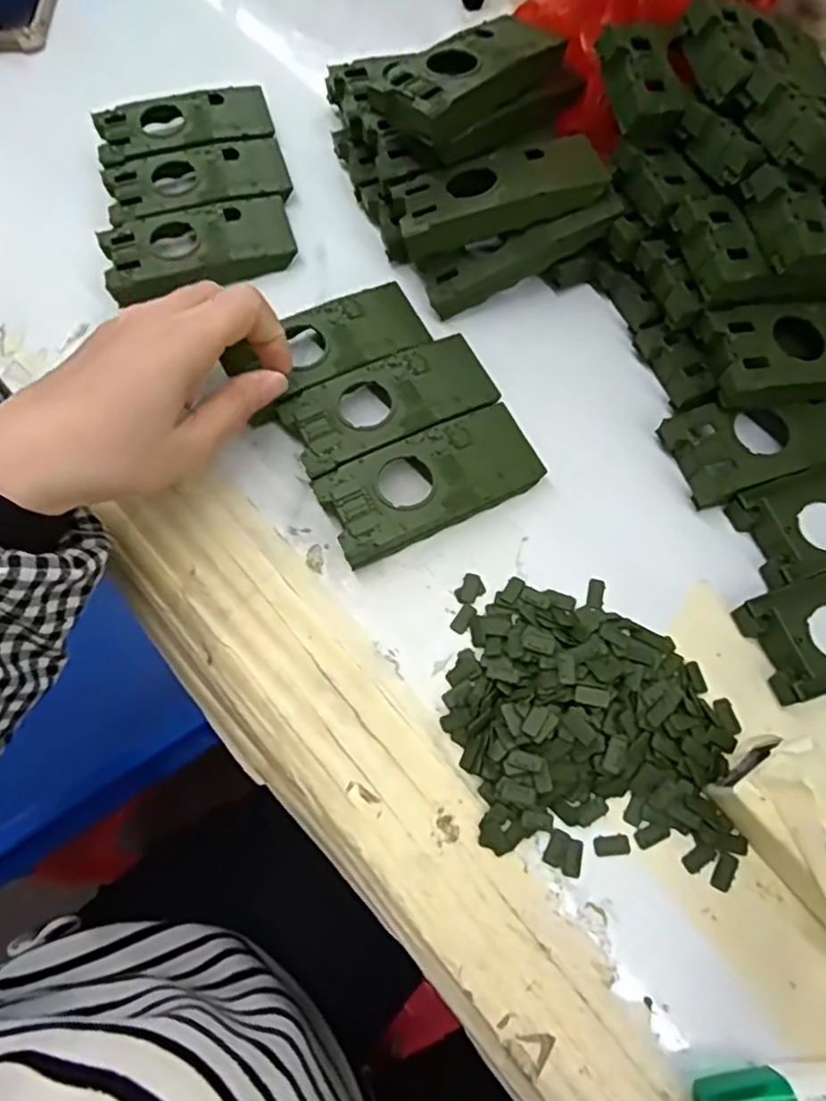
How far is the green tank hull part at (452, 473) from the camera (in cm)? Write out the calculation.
Edge pixels: (339, 540), (533, 449)
Actual span ≈ 10.3 cm
Span in pixels = √((533 - 339)² + (540 - 449)²) = 214 px
Focal length ≈ 660 px
Distance = focal length · actual span / span in pixels = 660 · 10.3 / 214 = 31.8 cm
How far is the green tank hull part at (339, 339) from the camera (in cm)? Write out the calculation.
Edge pixels: (228, 375), (410, 303)
Actual span ≈ 10.2 cm
Span in pixels = √((410 - 228)² + (375 - 303)²) = 196 px
Distance = focal length · actual span / span in pixels = 660 · 10.2 / 196 = 34.3 cm
